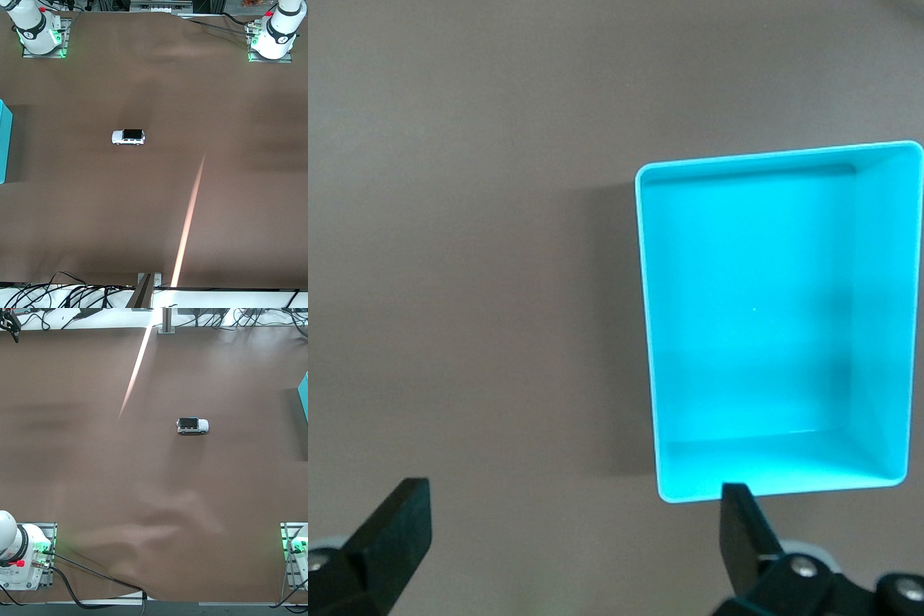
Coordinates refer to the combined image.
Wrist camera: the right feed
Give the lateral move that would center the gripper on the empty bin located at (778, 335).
197 mm to the right.
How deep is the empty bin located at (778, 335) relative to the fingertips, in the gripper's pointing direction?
383 mm.
